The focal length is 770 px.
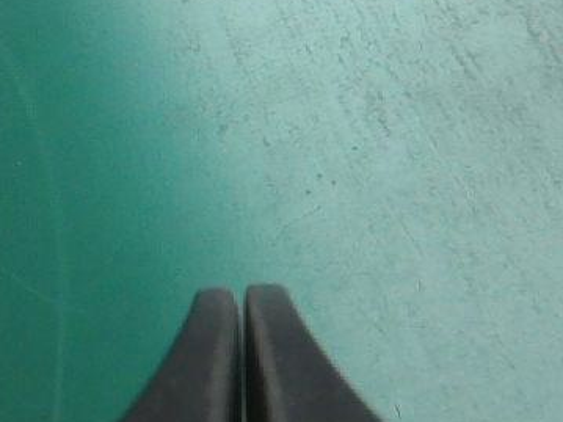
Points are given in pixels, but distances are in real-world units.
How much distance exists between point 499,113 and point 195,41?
22.1 cm

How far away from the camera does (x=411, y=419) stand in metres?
0.413

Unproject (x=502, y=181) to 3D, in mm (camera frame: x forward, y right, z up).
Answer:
(471, 131, 18)

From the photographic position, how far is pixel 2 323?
0.473 metres

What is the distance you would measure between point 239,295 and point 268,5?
233 mm

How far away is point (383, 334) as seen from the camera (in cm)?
43.7

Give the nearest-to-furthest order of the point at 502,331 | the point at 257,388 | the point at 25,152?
the point at 257,388, the point at 502,331, the point at 25,152

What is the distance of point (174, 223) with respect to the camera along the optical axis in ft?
1.608

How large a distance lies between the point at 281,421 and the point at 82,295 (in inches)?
16.23

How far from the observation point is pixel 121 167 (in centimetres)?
51.7

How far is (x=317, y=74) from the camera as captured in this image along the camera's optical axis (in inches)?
20.89

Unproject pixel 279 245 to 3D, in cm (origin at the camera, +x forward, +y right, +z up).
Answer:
(47.1, -0.1, -2.1)

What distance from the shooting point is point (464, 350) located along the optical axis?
0.426 metres

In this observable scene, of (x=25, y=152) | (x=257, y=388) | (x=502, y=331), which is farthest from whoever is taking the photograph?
(x=25, y=152)

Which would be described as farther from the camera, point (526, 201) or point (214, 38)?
point (214, 38)

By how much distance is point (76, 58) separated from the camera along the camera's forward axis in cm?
57.3

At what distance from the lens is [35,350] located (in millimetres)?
462

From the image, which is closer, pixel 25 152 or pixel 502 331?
pixel 502 331

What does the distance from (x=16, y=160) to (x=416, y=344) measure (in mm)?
296

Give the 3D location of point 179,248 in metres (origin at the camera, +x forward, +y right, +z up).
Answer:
(0.481, -0.063, -0.023)

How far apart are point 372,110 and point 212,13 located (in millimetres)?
154

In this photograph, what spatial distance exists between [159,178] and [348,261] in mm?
139
